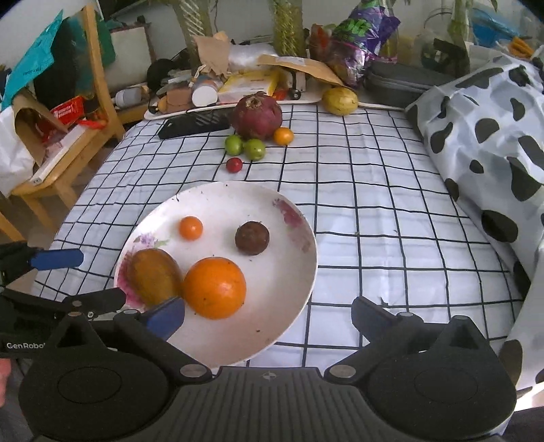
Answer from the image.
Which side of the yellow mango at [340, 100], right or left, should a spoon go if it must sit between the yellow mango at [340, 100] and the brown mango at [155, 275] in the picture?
Left.

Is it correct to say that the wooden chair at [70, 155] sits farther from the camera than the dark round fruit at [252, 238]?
Yes.

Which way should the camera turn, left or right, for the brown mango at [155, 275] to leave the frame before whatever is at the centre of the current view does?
Right.

